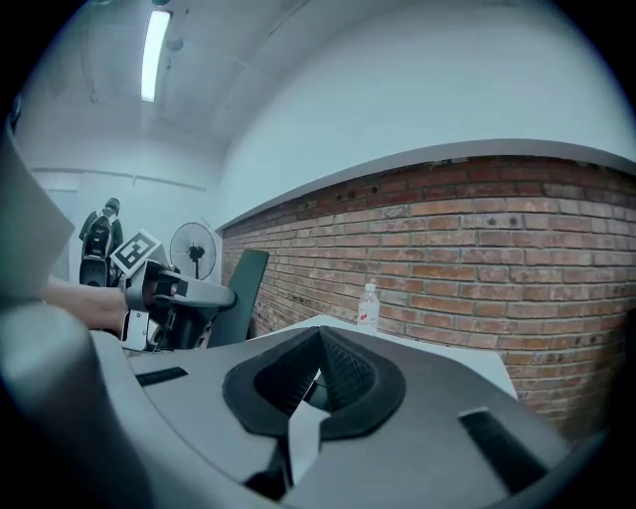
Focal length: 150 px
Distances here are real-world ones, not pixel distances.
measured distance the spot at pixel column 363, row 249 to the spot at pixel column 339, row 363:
61 centimetres
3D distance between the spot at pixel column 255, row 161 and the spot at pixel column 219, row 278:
202 centimetres
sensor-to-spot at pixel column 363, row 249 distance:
66 centimetres
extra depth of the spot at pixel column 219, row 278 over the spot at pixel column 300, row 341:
218 centimetres
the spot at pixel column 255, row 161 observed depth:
119 centimetres
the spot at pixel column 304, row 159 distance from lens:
74 centimetres
